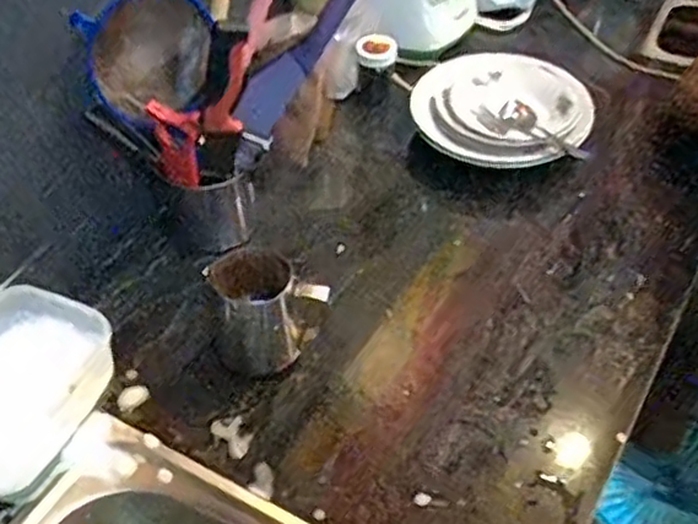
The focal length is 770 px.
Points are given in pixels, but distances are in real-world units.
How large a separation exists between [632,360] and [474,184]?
37.2 cm

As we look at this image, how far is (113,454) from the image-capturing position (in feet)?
2.332

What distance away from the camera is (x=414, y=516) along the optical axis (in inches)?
26.80

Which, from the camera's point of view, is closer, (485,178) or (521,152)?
(521,152)

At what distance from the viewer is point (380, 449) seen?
2.431 feet

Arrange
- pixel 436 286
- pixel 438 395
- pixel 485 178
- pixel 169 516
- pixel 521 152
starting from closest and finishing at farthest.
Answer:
pixel 169 516 → pixel 438 395 → pixel 436 286 → pixel 521 152 → pixel 485 178

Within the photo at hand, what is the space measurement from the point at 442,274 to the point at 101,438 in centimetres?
41.8

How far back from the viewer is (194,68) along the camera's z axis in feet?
2.682

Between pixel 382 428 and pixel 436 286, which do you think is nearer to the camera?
pixel 382 428

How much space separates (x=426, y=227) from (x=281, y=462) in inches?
15.61

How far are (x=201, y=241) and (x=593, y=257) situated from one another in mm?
452

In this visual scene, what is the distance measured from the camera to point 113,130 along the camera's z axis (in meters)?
0.822

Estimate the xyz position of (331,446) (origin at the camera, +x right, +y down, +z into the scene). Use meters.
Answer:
(-0.017, 0.183, 0.740)

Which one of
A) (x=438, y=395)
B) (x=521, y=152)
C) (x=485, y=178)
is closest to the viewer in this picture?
(x=438, y=395)

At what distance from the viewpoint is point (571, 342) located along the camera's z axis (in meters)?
0.823

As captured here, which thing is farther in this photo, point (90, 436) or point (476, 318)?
point (476, 318)

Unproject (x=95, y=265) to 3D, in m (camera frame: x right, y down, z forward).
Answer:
(-0.291, 0.007, 0.867)

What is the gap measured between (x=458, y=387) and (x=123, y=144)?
0.439 m

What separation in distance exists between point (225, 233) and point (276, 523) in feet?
1.232

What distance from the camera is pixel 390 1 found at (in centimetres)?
114.3

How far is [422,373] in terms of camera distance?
31.50 inches

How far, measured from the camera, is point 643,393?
30.62 inches

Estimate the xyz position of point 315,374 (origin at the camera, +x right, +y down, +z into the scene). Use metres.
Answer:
(-0.035, 0.120, 0.793)
